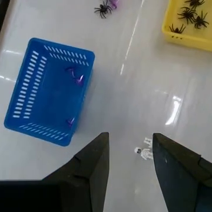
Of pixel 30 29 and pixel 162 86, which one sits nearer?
pixel 162 86

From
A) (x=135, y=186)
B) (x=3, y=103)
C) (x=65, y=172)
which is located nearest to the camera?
(x=65, y=172)

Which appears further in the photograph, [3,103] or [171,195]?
[3,103]

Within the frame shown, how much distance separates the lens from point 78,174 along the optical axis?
0.062 metres

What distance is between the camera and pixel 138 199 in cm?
32.5

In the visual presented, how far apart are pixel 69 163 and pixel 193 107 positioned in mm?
303

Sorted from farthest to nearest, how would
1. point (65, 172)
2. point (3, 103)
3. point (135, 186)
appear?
1. point (3, 103)
2. point (135, 186)
3. point (65, 172)

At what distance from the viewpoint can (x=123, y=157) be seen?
1.096 ft

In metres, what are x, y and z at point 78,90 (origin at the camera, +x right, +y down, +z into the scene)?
(-0.050, -0.027, 0.351)

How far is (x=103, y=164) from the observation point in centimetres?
8.0

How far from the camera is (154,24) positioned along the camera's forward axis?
345 mm

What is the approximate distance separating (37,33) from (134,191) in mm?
347

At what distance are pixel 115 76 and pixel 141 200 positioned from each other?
0.732 ft

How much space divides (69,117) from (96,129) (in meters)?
0.053

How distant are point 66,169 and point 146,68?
30.3 cm

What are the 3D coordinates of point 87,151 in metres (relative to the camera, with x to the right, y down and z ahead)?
(-0.008, 0.019, 0.080)

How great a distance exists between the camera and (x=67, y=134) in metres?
0.340

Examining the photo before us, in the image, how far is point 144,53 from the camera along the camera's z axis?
13.53 inches

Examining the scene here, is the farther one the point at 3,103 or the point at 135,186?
the point at 3,103

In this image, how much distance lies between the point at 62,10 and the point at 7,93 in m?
0.195

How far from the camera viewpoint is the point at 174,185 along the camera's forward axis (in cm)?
7.5

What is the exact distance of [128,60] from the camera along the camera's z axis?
347mm

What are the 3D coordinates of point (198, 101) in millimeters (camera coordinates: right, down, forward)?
(161, -8, 323)
